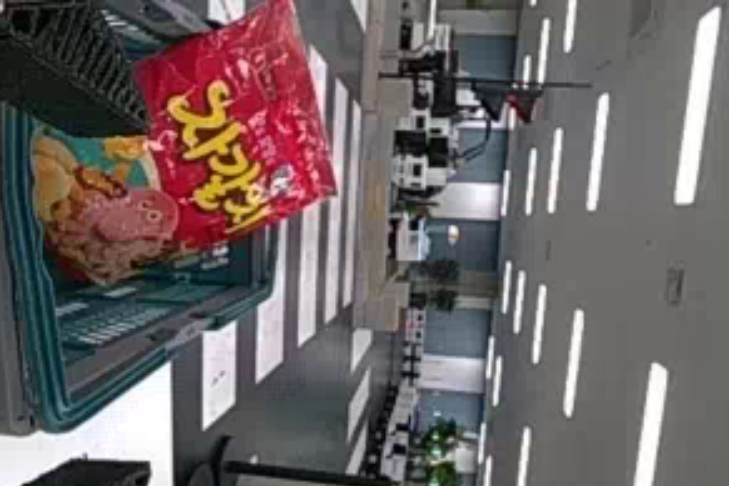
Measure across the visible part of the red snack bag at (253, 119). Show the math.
True size: about 12.6 cm
Endpoints: (148, 147), (315, 103)
Size in pixels = sqrt((315 - 148)^2 + (147 - 103)^2) = 173 px
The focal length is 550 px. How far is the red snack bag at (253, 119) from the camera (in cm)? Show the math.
Depth = focal length * true size / size in pixels = 550 * 12.6 / 173 = 40.1 cm
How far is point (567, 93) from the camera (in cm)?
785.7
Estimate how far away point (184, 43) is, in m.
0.335
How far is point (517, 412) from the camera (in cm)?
965.6
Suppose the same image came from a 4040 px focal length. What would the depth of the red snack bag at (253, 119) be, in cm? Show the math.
Depth = focal length * true size / size in pixels = 4040 * 12.6 / 173 = 294.2 cm
